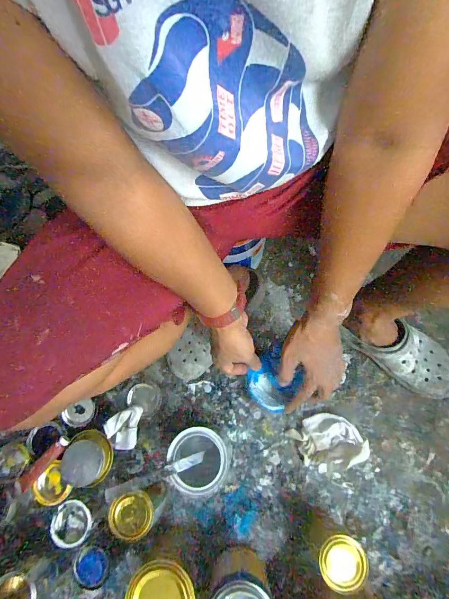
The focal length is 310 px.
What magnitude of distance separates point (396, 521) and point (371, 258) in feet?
1.829

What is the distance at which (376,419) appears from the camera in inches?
25.75

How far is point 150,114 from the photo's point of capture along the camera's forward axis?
0.723 feet

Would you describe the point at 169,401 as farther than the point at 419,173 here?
Yes

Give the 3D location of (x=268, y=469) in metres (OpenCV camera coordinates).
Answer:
(0.090, 0.346, 0.631)

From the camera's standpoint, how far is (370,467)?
2.059ft

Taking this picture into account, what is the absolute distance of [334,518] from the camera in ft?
1.973

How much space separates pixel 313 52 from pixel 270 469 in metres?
0.664

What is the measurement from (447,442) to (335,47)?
2.388 ft

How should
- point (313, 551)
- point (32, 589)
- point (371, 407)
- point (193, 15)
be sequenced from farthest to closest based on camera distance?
1. point (371, 407)
2. point (313, 551)
3. point (32, 589)
4. point (193, 15)

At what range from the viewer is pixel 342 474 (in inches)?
24.55

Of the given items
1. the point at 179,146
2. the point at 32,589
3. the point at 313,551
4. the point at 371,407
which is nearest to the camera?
the point at 179,146

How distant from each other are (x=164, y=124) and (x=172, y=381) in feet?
1.857

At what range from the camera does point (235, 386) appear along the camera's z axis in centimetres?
69.1

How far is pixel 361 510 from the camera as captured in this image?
608 millimetres

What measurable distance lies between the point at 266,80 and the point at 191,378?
1.796 feet

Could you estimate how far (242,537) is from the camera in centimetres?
59.2

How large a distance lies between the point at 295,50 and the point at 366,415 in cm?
65.7

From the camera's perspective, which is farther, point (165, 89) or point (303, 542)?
point (303, 542)

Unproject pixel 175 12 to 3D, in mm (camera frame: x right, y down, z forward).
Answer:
(-29, -172, 187)

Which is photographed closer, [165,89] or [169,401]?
[165,89]

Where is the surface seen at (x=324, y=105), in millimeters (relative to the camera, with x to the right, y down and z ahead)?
(98, -190, 305)

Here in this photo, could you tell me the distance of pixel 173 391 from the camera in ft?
2.258
